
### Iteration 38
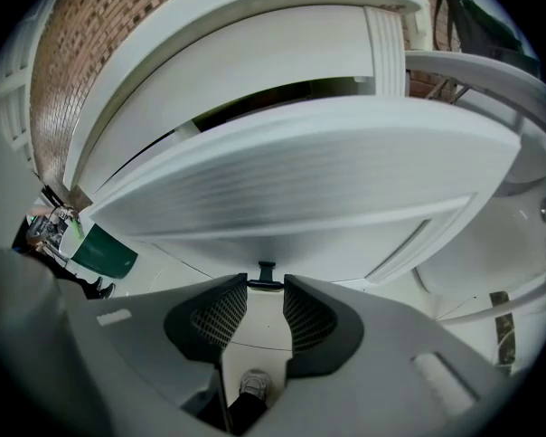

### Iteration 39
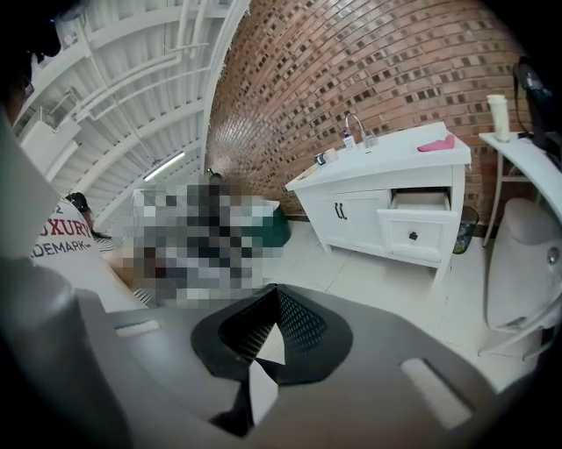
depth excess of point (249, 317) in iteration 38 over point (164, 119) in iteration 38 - 29cm
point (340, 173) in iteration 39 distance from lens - 68cm
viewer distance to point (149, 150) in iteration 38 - 18cm
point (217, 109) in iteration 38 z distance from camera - 16cm
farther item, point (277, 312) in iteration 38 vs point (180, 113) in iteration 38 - point (277, 312) in iteration 38
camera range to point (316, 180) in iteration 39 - 84cm
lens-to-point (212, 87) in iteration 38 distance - 12cm
